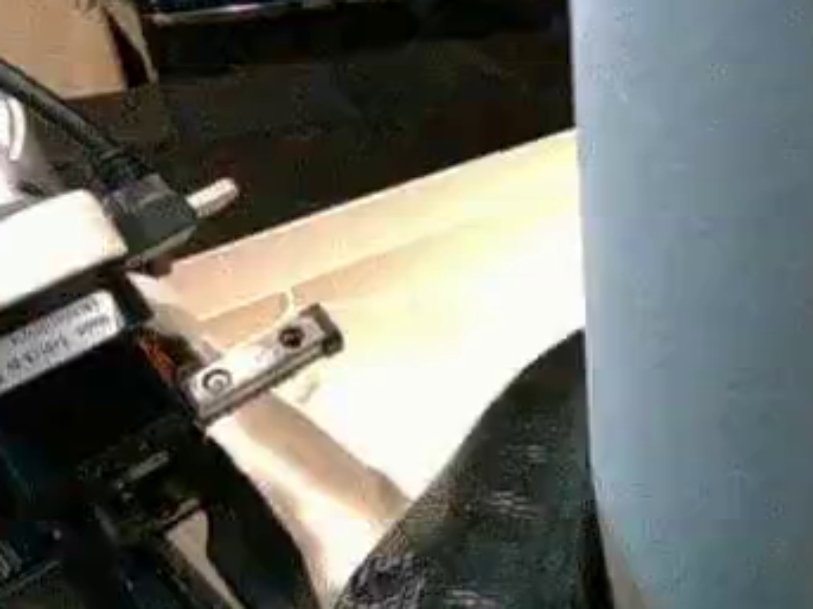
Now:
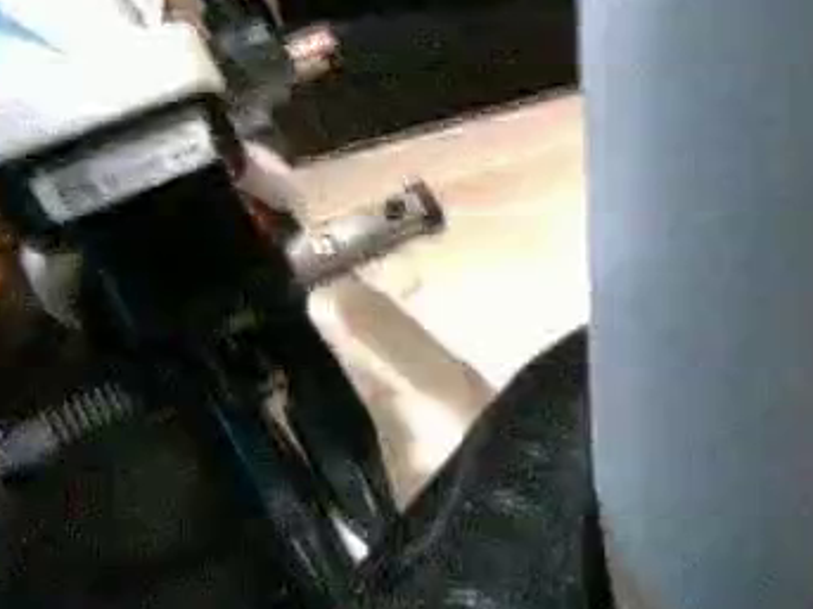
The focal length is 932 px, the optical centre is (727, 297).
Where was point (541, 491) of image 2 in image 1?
on the gripper
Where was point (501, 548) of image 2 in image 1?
on the gripper
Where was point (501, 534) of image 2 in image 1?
on the gripper
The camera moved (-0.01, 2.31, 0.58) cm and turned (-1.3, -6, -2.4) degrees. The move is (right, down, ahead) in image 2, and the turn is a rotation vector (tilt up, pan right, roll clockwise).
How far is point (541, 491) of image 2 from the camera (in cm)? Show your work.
In image 1: it moves with the camera, so can't triangulate
Estimated depth ≈ 6.9 cm
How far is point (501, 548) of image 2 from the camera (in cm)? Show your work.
In image 1: it moves with the camera, so can't triangulate
Estimated depth ≈ 6.4 cm
